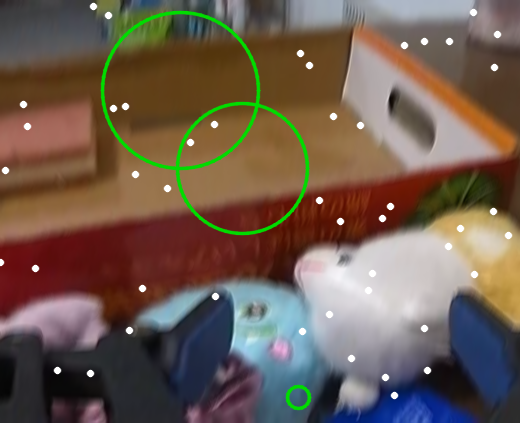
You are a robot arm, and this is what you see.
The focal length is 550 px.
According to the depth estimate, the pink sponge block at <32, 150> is 34.6 cm from the camera.
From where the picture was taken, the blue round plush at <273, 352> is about 19.9 cm away.
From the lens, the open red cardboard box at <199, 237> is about 23.1 cm away.
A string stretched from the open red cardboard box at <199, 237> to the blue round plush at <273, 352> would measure 6.0 cm.
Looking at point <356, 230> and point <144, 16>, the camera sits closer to point <356, 230>.
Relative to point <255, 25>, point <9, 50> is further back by 94.4 cm.
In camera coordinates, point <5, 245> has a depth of 21.1 cm.
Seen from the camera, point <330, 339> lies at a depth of 18.8 cm.
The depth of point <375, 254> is 19.8 cm.
